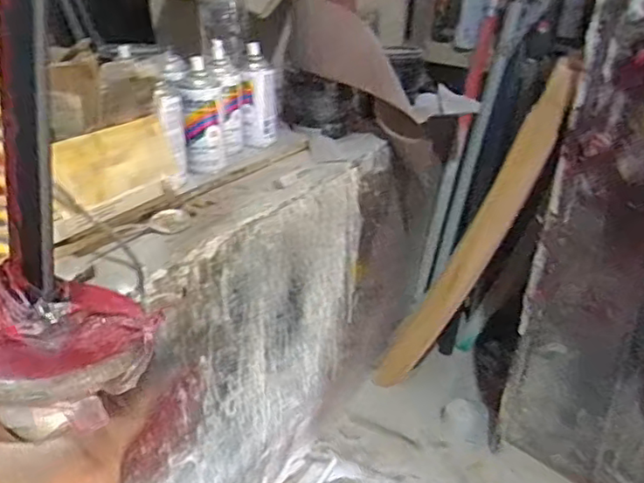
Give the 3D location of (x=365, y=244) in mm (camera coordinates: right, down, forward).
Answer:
(84, 6, 1139)

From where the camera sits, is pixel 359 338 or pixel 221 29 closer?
pixel 221 29

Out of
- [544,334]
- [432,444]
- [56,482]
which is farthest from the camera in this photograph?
[432,444]

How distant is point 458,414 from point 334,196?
0.57 m

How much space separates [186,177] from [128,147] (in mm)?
143

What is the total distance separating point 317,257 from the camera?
3.154ft

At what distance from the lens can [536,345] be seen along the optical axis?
1.04 m

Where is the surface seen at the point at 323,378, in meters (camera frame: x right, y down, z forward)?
(0.003, 0.266, 1.136)

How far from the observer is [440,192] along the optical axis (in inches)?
55.48

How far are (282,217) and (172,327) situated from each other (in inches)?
9.22

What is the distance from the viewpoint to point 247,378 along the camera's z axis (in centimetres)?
86.6

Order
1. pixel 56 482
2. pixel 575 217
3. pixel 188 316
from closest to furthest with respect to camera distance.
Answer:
pixel 56 482
pixel 188 316
pixel 575 217

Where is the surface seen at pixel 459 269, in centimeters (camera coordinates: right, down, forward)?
(28.1, 5.9, 121.4)

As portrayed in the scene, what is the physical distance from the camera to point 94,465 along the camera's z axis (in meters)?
0.18

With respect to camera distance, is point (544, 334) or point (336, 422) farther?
point (336, 422)

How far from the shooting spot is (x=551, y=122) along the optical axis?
0.94 m

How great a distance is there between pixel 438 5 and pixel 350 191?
664mm

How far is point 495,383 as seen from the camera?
58.53 inches

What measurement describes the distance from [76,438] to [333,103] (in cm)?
96.0

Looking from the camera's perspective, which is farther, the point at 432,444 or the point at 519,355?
the point at 432,444

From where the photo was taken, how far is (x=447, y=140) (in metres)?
1.39

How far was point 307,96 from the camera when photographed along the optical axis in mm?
1085

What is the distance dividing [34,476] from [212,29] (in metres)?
0.98
